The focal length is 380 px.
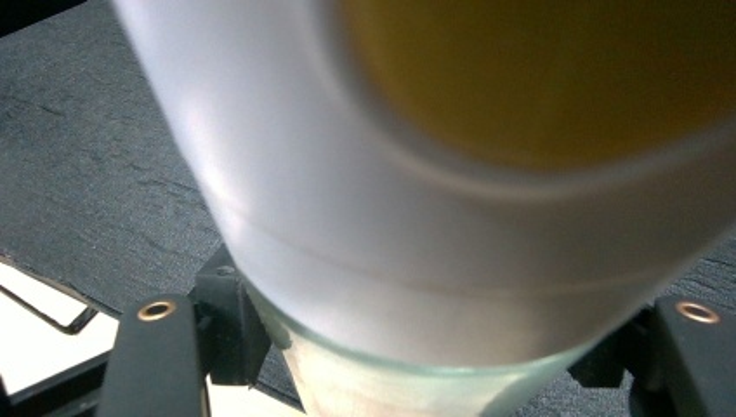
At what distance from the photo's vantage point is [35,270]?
0.16m

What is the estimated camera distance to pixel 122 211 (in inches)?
7.21

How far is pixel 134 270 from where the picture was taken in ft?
0.53

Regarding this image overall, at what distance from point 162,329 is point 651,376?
0.09m

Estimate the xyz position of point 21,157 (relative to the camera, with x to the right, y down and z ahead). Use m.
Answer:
(-0.193, -0.028, 0.209)

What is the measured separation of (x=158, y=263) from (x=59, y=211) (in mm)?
66

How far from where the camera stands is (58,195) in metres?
0.19

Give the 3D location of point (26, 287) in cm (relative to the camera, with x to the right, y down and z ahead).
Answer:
(-32.7, 7.6, 36.0)

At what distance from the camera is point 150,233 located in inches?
6.86

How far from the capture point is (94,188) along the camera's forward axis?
0.633ft

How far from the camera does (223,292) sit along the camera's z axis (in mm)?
72

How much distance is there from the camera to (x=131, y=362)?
0.183ft

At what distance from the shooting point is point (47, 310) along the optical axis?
345mm

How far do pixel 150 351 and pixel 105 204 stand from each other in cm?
16.3

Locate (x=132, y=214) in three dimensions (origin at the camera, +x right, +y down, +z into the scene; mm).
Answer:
(-114, 3, 182)

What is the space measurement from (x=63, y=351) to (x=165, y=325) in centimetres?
35.9
